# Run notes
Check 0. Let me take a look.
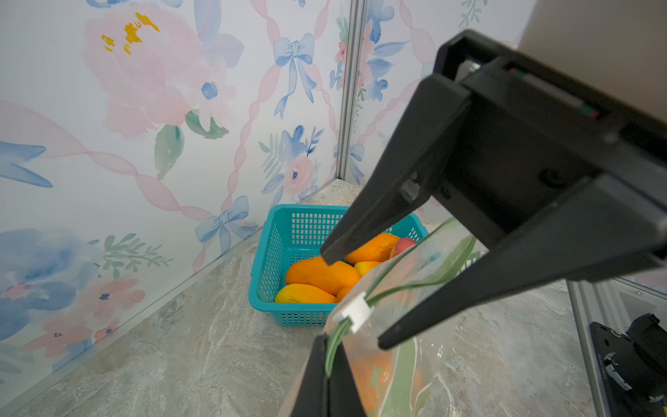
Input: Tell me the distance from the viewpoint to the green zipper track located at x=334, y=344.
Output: Roughly 8.1 cm.
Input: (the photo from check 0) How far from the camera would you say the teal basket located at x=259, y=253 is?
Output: I'd say 43.2 cm.
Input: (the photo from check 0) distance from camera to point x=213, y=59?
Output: The camera is 41.4 cm from point x=213, y=59.
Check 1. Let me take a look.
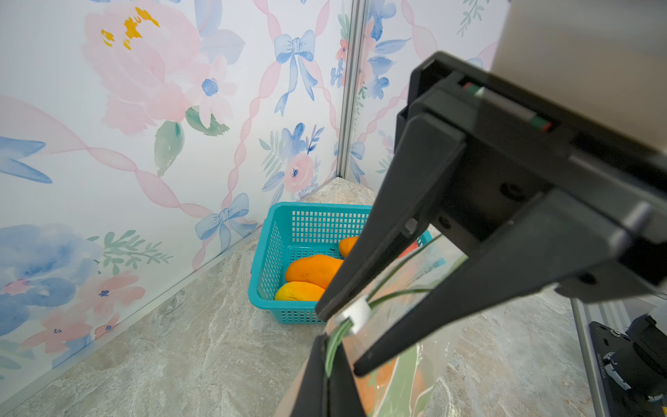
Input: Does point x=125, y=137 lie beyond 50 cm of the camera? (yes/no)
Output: no
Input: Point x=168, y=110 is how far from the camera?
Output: Somewhere near 38.5 cm.
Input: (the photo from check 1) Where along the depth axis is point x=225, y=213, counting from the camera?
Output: 55.3 cm or so.
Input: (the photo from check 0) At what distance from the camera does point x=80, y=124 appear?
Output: About 30.4 cm.
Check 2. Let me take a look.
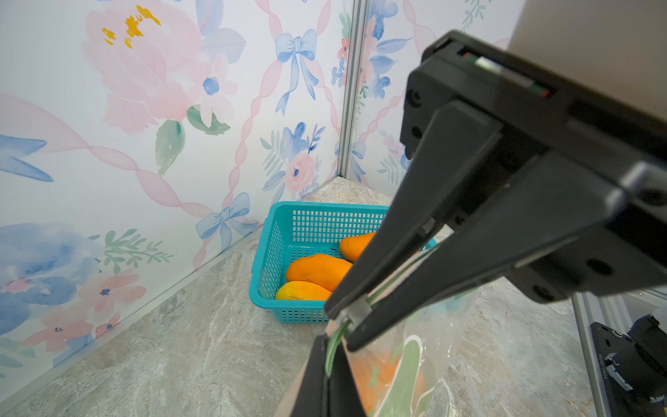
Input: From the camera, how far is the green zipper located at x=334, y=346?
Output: Roughly 8.3 cm from the viewpoint.
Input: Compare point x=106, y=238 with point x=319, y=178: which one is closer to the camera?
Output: Point x=106, y=238 is nearer.
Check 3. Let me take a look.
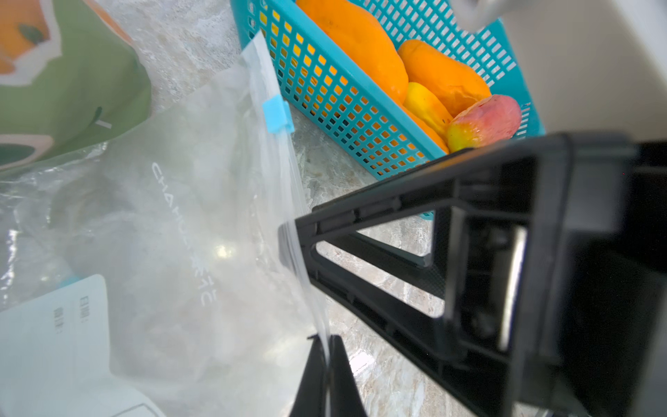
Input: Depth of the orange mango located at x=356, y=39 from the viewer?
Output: Looks like 24.1 cm.
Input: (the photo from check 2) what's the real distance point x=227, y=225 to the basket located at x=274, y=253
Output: I get 16.7 cm.
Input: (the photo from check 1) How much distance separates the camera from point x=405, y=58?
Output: Approximately 66.7 cm.
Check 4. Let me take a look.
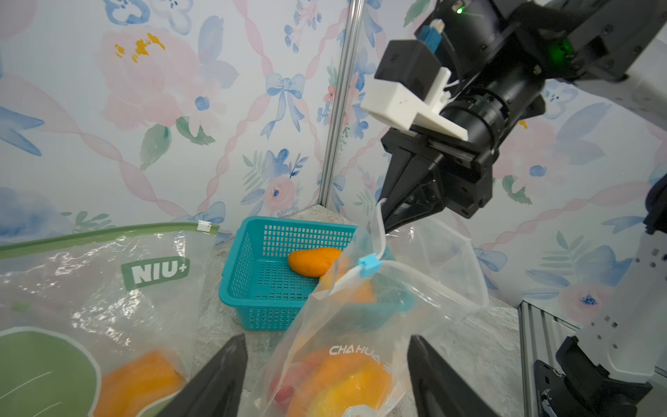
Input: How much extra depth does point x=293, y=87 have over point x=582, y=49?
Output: The gap is 47.8 cm.
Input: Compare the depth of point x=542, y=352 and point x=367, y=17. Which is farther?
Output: Point x=367, y=17 sits farther back.
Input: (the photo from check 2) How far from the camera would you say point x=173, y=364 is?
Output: 37.2 cm from the camera.
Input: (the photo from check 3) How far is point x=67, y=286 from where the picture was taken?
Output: Around 15.3 cm.
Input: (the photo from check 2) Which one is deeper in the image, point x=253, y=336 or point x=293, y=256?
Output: That would be point x=293, y=256.
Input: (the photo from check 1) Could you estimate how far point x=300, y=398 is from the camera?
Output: 6.4 cm or so.
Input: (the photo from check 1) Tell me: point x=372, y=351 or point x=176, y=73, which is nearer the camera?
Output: Point x=372, y=351 is closer.
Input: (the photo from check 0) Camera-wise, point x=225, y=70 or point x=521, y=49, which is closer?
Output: Point x=521, y=49 is the nearer one.
